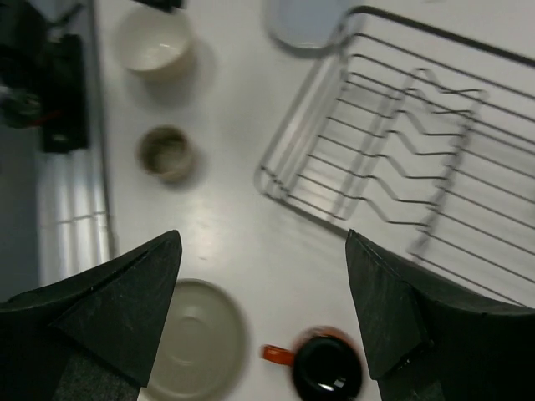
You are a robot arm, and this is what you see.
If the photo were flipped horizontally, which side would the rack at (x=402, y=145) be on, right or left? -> left
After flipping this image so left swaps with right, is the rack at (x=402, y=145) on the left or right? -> left
